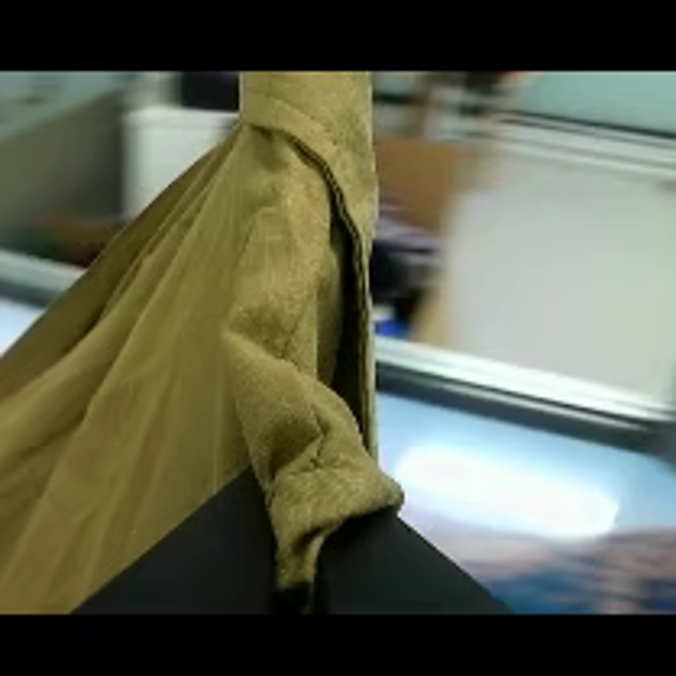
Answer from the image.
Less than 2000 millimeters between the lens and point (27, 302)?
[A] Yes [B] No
[A] Yes
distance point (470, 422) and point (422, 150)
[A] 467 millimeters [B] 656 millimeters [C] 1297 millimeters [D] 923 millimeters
[B] 656 millimeters
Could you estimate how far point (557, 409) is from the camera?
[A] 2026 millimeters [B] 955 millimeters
[B] 955 millimeters
